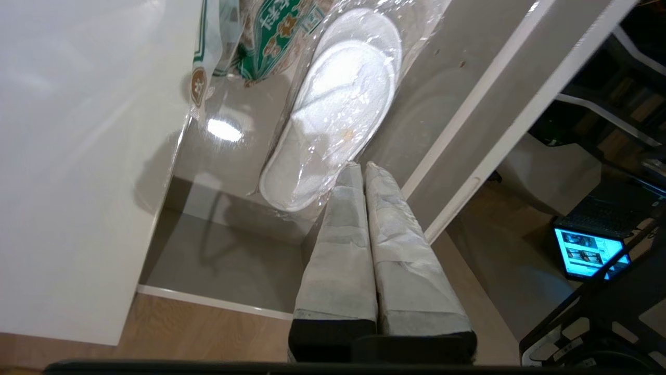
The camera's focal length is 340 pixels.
(1) Which is nearest the camera out of the snack bag @ (270,36) and the point at (296,276)?
Solution: Pretty sure it's the snack bag @ (270,36).
(2) What's the distance to the point at (315,30) from the camera position?
Solution: Looks like 40.0 cm.
(3) How far from the camera would you say the point at (263,19) is?
Solution: Maybe 29.8 cm.
(4) How far off is the snack bag @ (270,36) from the point at (524,37)?
Solution: I'd say 23.4 cm.
(5) The point at (308,233) and the point at (263,19): distance?
Solution: Just about 38.1 cm.
(6) Find the depth of the point at (308,233).
Solution: I'd estimate 60.4 cm.
(7) How far from the camera would you say the point at (420,179) is?
Solution: It's 38.0 cm away.
